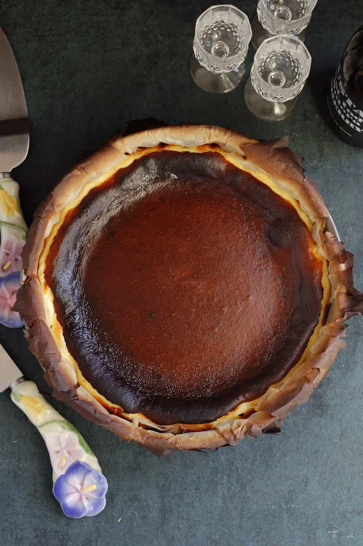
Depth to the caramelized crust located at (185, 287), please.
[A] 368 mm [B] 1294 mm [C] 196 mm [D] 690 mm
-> D
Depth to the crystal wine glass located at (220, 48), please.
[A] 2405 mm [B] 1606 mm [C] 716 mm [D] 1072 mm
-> C
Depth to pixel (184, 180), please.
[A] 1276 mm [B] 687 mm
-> B
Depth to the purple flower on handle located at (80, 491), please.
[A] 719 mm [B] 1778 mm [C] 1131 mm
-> A
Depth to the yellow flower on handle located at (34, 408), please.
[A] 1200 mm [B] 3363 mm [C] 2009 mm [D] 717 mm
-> D
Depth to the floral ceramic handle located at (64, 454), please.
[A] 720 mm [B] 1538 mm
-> A
